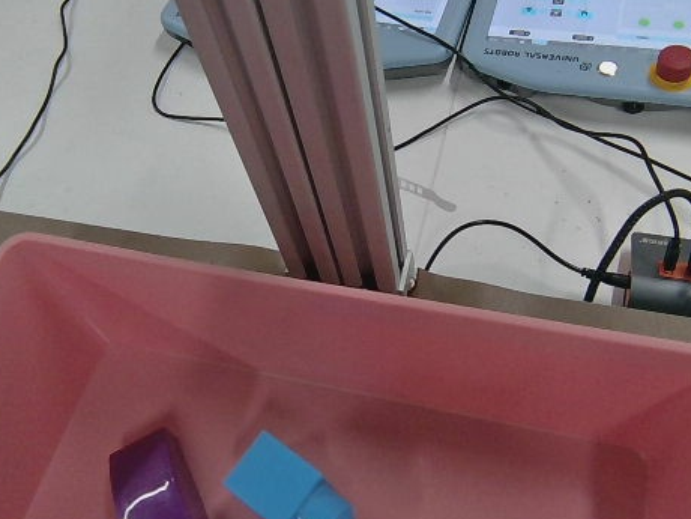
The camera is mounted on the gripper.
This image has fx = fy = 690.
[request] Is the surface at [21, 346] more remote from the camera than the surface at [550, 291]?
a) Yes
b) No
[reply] b
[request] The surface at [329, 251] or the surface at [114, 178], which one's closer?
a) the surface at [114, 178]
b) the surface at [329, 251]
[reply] b
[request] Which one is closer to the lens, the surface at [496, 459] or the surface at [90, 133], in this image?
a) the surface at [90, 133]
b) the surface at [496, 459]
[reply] b
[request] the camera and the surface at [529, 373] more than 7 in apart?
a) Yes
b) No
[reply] a
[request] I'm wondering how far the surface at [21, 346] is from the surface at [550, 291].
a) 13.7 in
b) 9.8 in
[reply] a
